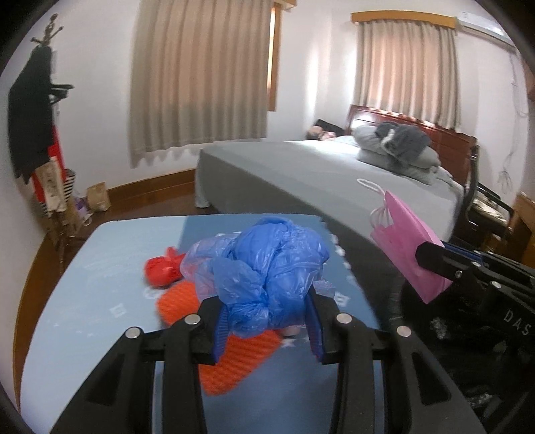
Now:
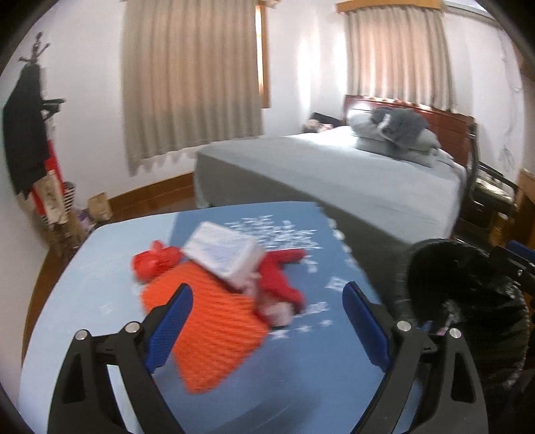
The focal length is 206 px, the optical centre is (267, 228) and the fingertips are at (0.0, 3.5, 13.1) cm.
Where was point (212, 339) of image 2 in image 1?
[230, 346]
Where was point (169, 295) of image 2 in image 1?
[190, 304]
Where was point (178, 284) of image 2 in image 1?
[197, 294]
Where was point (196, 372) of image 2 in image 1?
[214, 376]
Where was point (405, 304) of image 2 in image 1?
[398, 321]
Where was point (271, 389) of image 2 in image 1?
[281, 393]
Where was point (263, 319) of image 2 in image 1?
[275, 329]
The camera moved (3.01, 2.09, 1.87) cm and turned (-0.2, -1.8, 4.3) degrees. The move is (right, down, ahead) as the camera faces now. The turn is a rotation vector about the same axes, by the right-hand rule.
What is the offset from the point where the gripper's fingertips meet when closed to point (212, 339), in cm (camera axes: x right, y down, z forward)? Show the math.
Match in image 1: (230, 346)
Lens distortion: too large to triangulate
Estimated depth: about 17.2 cm
Right of the camera: about -5.3 cm
Down from the camera: about 10.7 cm
From the fingertips = (right, down, depth) - fingertips = (-5.3, 10.7, 17.2) - (0.0, 3.5, 13.1) = (-5.3, 7.2, 4.1) cm
Would closing now pinch that exact spot? no
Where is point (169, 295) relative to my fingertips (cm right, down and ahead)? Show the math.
Match in image 1: (190, 304)
Lens distortion: too large to triangulate
Estimated depth: about 20.9 cm
Right of the camera: about -11.4 cm
Down from the camera: about 7.9 cm
From the fingertips = (right, down, depth) - fingertips = (-11.4, 7.9, 20.9) - (0.0, 3.5, 13.1) = (-11.4, 4.4, 7.8) cm
Would closing now pinch that exact spot? no
